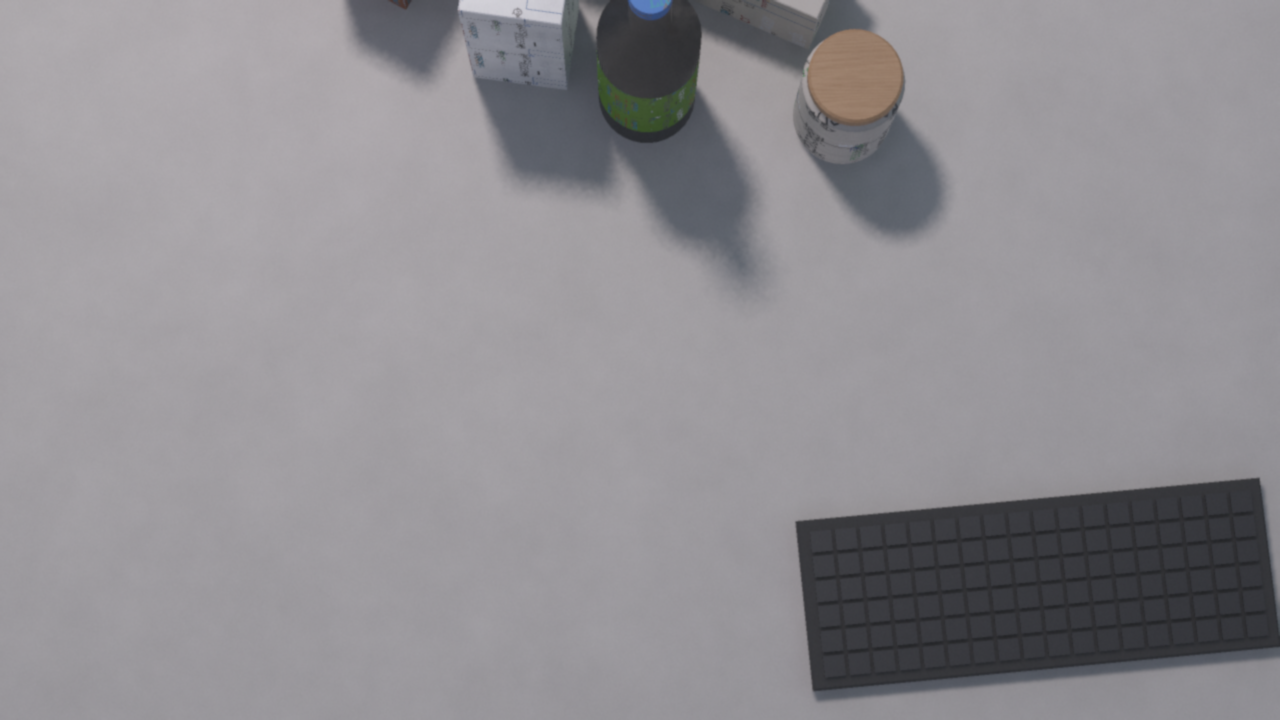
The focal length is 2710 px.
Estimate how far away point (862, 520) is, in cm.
206.8
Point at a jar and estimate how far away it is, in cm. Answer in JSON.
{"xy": [848, 96], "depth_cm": 198.6}
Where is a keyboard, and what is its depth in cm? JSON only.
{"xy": [1036, 584], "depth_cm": 206.2}
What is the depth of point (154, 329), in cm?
209.9
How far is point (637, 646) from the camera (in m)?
2.067
